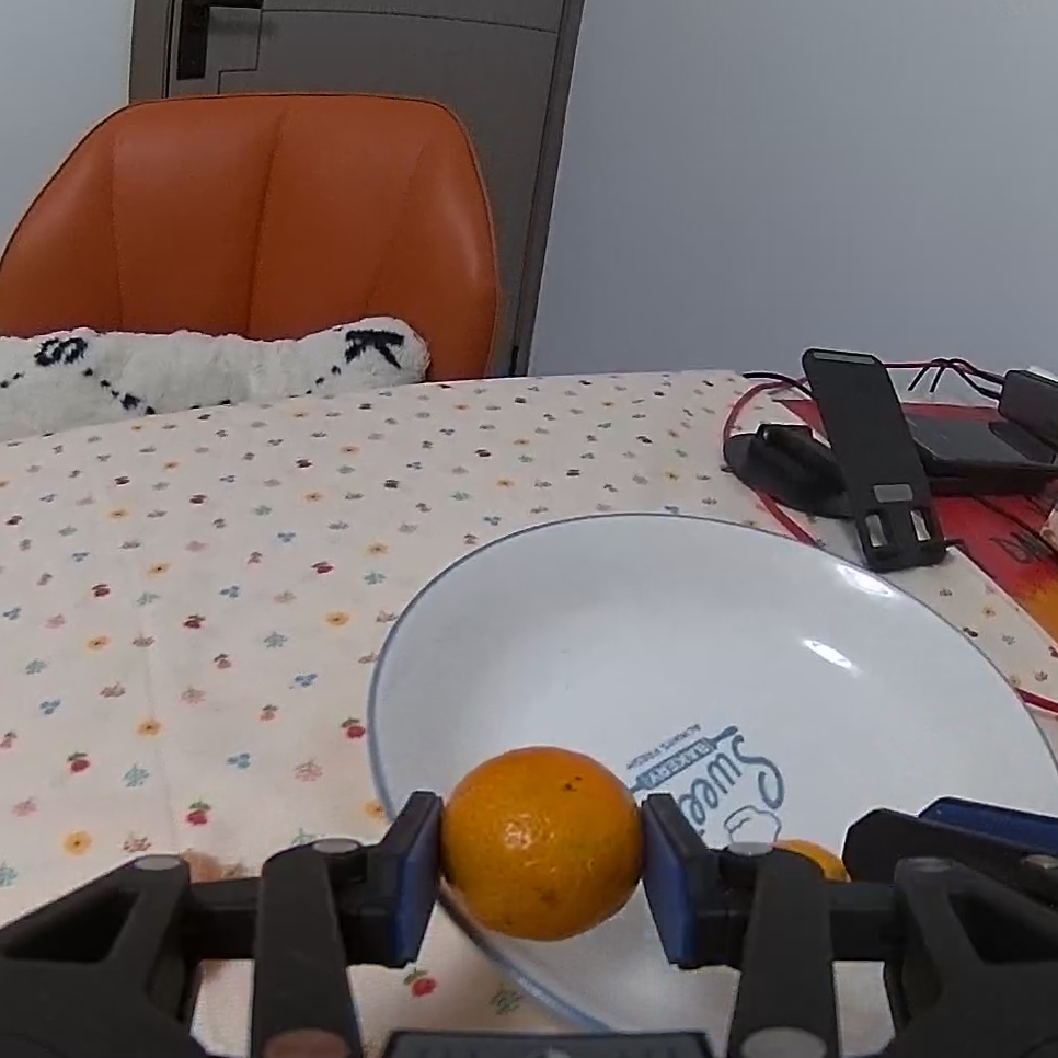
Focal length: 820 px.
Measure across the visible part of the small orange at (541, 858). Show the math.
True span: about 3.4 cm
Edges: (541, 747), (541, 939)
Span in the image = 939 - 747 = 192 px
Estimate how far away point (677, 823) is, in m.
0.129
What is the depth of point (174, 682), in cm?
24.8
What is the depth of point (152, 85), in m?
1.109
